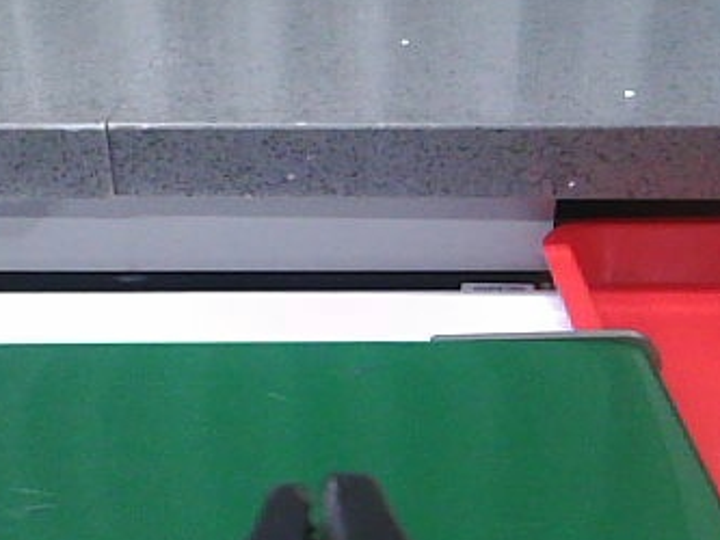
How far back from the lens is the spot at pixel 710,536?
288 mm
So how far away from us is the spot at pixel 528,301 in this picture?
552 mm
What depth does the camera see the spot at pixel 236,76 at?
578 mm
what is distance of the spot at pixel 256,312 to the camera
545 mm
